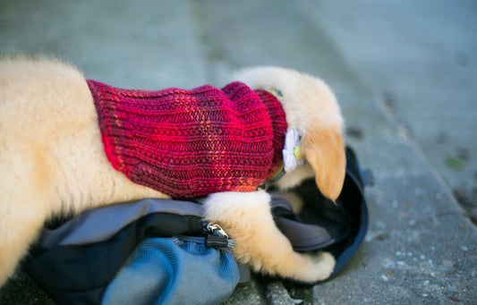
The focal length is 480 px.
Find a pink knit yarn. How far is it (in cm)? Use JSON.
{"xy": [192, 137], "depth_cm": 59.2}
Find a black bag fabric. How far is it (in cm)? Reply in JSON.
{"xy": [182, 245], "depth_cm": 58.1}
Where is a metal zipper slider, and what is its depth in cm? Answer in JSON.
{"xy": [218, 237], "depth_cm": 58.6}
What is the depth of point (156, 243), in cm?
56.4
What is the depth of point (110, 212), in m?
0.534
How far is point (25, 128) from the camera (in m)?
0.498
